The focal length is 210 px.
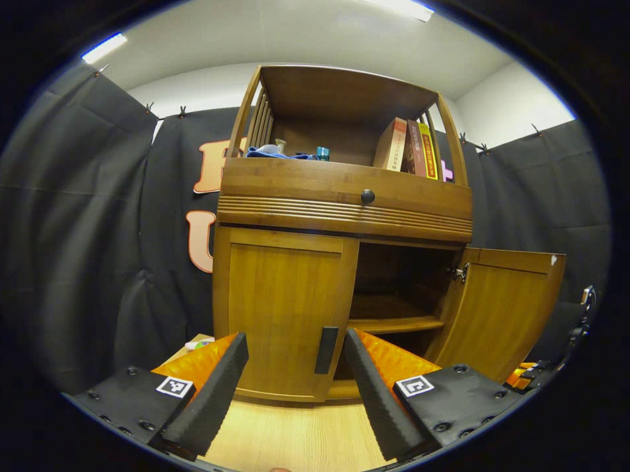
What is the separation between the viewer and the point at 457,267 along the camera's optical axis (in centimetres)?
42.8

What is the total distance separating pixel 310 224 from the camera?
1.252ft

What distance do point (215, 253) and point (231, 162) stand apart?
0.216 meters

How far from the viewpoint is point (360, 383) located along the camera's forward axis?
9.5 centimetres

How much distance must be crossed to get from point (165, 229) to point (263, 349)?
0.848 meters

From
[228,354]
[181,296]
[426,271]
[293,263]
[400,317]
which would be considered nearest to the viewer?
[228,354]

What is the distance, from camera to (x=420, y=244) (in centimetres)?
40.9

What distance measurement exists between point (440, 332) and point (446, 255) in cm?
23.5

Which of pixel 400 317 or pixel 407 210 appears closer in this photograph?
pixel 407 210

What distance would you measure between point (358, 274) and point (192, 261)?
2.454 ft

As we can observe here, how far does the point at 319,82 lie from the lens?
0.536 m

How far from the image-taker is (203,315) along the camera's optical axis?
882 mm

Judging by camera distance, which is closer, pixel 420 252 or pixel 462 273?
pixel 462 273

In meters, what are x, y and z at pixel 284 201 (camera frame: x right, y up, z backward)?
(-0.056, 0.073, -0.381)

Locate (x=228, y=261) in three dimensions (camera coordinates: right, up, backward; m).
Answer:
(-0.168, -0.058, -0.383)

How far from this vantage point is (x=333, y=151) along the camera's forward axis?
75.2 cm

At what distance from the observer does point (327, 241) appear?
0.393 meters

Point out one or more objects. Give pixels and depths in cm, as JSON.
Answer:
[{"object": "wooden shoe cabinet", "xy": [345, 200], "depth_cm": 38.8}, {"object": "shelf", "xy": [394, 324], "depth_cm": 43.5}, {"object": "dark vertical handle", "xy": [327, 350], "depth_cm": 39.2}]
